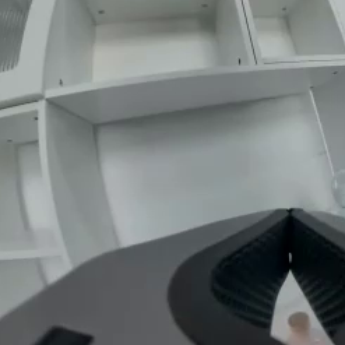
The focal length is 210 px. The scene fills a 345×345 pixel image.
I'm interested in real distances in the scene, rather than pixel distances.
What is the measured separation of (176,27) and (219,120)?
0.34 metres

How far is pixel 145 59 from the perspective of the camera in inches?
24.50

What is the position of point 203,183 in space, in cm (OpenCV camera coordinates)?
(8.4, 3.3, 63.1)

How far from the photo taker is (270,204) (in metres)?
0.62

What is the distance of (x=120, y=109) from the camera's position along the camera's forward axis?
0.53 m

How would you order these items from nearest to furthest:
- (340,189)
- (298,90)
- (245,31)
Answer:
(245,31) < (340,189) < (298,90)

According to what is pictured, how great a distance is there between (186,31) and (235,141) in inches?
15.41

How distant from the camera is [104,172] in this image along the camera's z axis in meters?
0.65

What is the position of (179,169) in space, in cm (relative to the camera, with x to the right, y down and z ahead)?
(1.9, -0.8, 63.6)

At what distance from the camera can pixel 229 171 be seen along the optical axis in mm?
623

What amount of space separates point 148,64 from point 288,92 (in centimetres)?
44.7

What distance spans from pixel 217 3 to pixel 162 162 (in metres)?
0.50

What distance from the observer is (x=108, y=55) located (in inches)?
24.79

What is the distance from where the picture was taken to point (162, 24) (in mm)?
614

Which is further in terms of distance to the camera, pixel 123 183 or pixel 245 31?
pixel 123 183

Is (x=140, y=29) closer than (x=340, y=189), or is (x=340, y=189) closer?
(x=340, y=189)

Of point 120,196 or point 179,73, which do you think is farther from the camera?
point 120,196

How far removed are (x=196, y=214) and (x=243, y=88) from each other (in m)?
0.37

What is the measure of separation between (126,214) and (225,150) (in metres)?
0.33

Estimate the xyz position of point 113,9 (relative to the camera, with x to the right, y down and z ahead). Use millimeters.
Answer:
(-222, -450, 562)

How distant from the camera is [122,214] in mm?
656

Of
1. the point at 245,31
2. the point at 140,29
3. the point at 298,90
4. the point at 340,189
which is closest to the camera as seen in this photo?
the point at 245,31

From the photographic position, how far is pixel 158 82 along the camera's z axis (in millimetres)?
383
